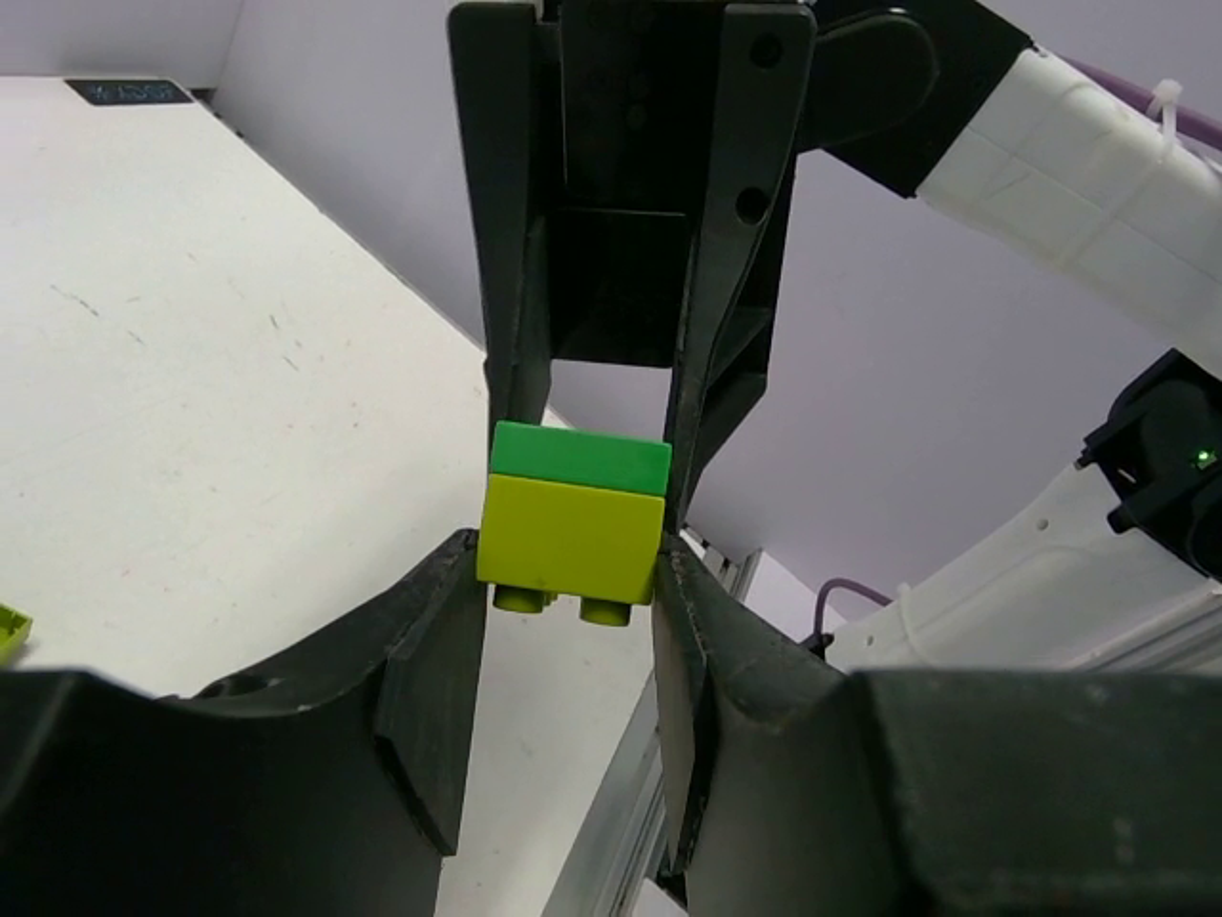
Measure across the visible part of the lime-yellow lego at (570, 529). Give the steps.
True size ≈ 1.9 cm
Edges: (562, 594), (577, 486)
Size in pixels = sqrt((577 - 562)^2 + (594 - 486)^2) = 109 px
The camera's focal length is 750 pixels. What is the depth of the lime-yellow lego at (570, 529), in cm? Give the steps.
Depth = focal length * true size / size in pixels = 750 * 1.9 / 109 = 13.1 cm
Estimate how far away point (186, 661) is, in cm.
39.3
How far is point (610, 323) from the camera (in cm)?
23.0
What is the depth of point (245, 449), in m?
0.500
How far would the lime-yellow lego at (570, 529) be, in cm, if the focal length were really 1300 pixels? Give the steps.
Depth = focal length * true size / size in pixels = 1300 * 1.9 / 109 = 22.7 cm
